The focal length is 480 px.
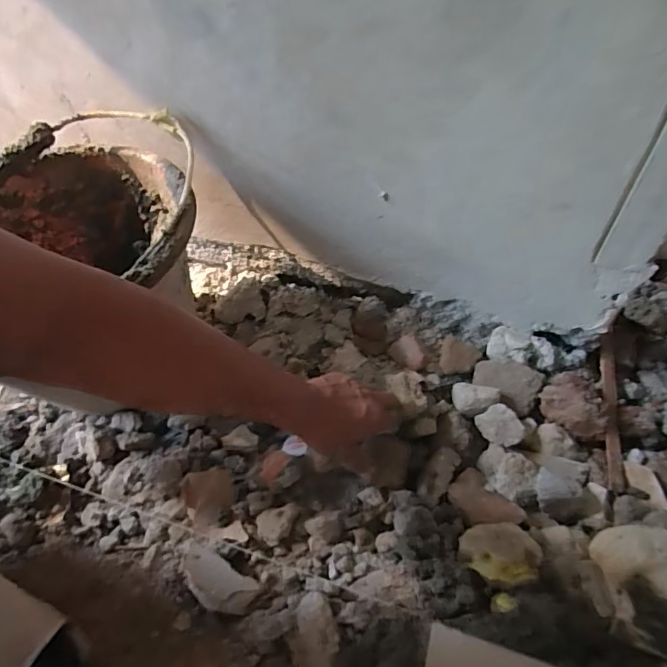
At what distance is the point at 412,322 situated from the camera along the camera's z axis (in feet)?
2.064

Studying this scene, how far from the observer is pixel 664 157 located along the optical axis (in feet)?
1.307

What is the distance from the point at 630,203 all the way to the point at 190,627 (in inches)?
21.32

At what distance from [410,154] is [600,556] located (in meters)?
0.418

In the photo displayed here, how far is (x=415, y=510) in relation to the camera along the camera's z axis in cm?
47.1

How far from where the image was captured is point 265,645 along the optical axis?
405mm

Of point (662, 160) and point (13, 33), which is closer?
point (662, 160)

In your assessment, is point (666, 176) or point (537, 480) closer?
point (666, 176)

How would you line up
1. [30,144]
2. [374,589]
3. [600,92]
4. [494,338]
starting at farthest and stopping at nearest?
[494,338]
[30,144]
[374,589]
[600,92]

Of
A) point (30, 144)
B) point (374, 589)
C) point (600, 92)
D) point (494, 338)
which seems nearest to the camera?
point (600, 92)

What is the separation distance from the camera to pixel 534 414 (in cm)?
56.7

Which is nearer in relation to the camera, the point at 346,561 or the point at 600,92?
the point at 600,92

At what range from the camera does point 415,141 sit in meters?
0.454

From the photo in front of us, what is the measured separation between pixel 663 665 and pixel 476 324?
36.4 centimetres

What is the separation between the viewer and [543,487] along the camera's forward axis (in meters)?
0.481

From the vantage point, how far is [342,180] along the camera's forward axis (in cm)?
51.5

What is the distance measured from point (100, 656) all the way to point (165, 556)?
85mm

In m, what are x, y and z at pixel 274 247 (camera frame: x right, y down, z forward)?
(-0.077, -0.112, 0.622)

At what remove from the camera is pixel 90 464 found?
0.520 metres

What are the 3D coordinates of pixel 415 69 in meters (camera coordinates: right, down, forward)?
(0.070, -0.223, 0.405)

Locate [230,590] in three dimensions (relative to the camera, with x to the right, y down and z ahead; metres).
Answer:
(-0.090, 0.223, 0.416)

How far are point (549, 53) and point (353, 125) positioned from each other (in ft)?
0.574

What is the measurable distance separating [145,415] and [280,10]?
1.396 feet
